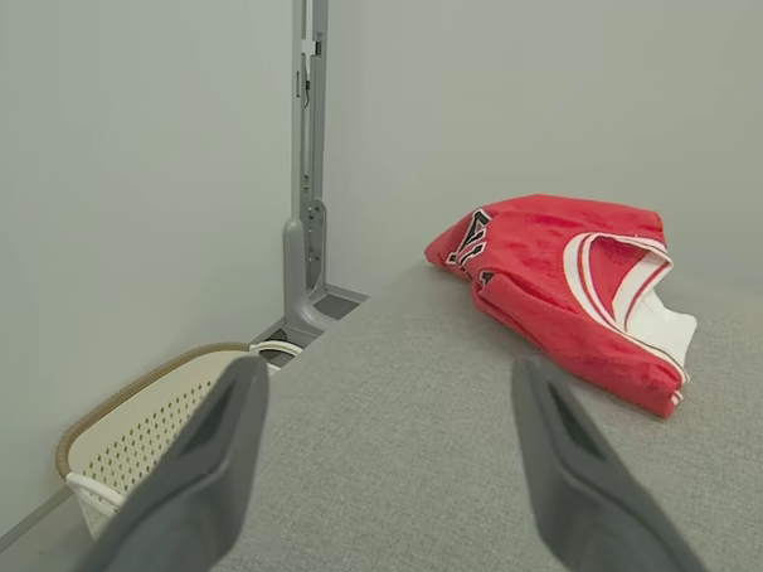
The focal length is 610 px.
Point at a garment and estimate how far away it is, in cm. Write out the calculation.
Pixel: (559, 257)
Opposite edges: (489, 205), (688, 347)
Apparent span = √((688 − 489)² + (347 − 205)²) = 244 px
Physical span ≈ 18.0 cm
Distance from the camera = focal length × physical span ÷ apparent span = 610 × 18.0 ÷ 244 = 45.0 cm
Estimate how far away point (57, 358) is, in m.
0.621
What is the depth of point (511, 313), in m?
0.411
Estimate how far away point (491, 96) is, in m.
0.862
